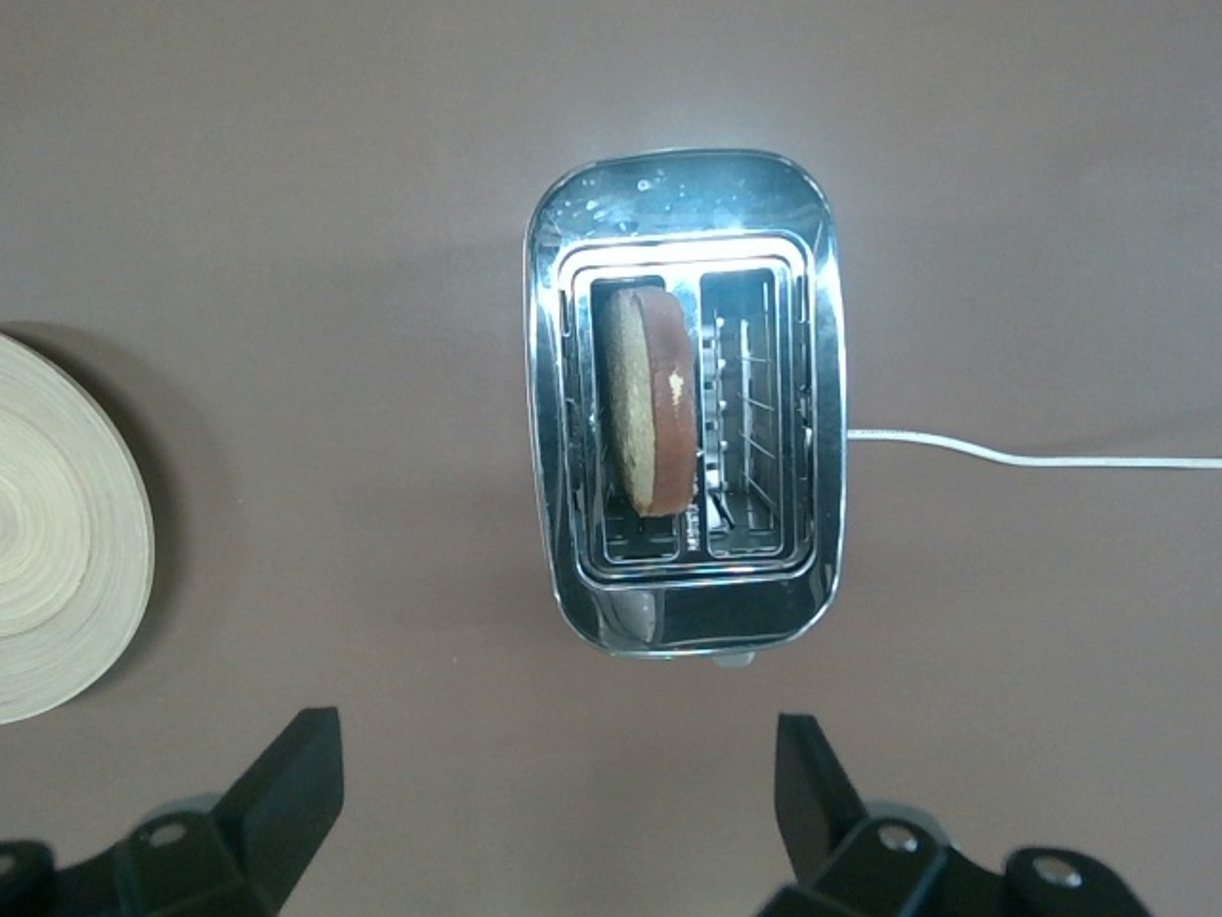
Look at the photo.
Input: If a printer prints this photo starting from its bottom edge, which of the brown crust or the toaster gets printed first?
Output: The toaster
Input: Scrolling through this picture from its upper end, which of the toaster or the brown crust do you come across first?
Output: The brown crust
